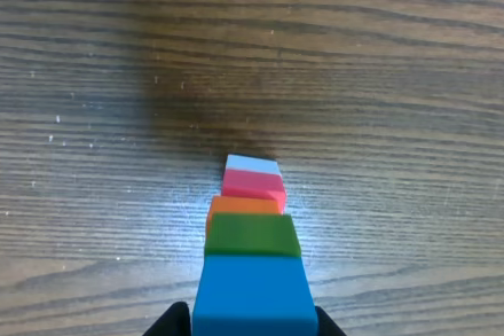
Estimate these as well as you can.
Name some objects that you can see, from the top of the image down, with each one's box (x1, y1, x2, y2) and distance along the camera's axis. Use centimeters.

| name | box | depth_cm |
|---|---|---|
| light blue block | [226, 155, 282, 175] | 18.4 |
| pink block | [221, 169, 286, 212] | 15.3 |
| orange block | [206, 196, 281, 236] | 13.2 |
| green block | [205, 213, 301, 257] | 10.9 |

